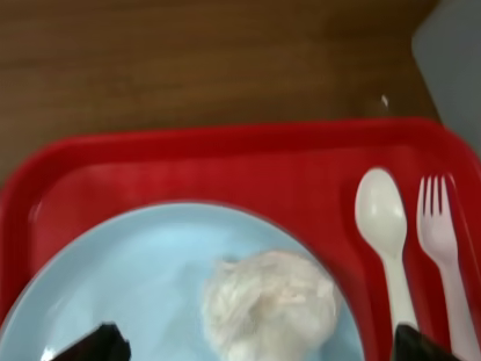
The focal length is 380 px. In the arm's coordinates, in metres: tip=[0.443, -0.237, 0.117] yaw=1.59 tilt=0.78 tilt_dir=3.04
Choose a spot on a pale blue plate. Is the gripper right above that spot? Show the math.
Pale blue plate: at (126, 276)
Spot straight below the gripper: (234, 339)
Gap right in the picture ≈ -0.059 m
Gap up in the picture ≈ 0.031 m
Picture right, in the arm's axes = (cos(yaw), sin(yaw)) = (cos(1.59), sin(1.59)) = (-0.019, 1.000)
Picture up, in the arm's axes = (-sin(yaw), cos(yaw)) = (-1.000, -0.019)
Move = gap right · picture right + gap up · picture up = -0.059 · (-0.019, 1.000) + 0.031 · (-1.000, -0.019) = (-0.030, -0.060) m
New position = tip + move = (0.443, -0.237) + (-0.030, -0.060) = (0.413, -0.297) m
Distance to move = √((-0.030)² + (-0.060)²) = 0.067 m
Lined up (within 0.02 m)? 0.067 ≥ 0.02, so no
